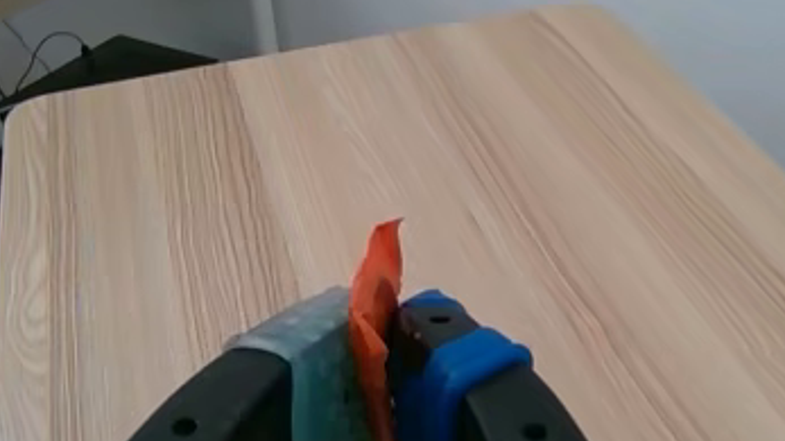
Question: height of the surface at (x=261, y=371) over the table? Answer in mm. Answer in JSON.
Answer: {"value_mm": 339}

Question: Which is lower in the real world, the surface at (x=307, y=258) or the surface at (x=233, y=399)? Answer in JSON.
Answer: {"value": "surface at (x=307, y=258)"}

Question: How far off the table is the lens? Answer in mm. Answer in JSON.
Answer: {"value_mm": 413}

